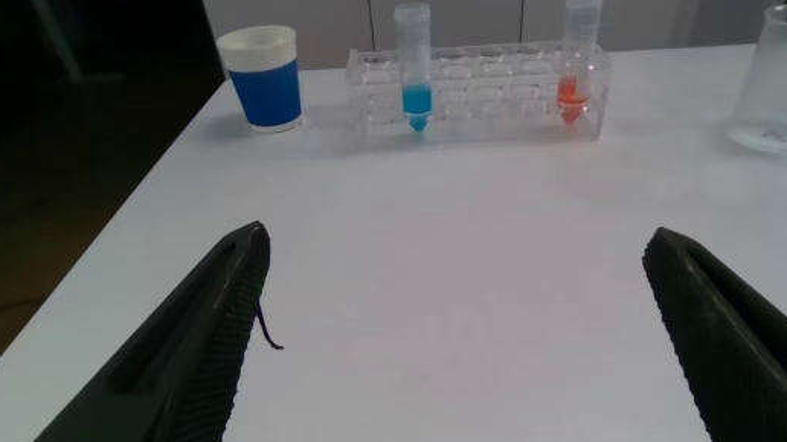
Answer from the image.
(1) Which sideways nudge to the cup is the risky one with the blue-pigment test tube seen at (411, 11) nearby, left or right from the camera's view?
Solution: Right.
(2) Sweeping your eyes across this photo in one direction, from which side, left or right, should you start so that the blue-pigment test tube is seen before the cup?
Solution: Right.
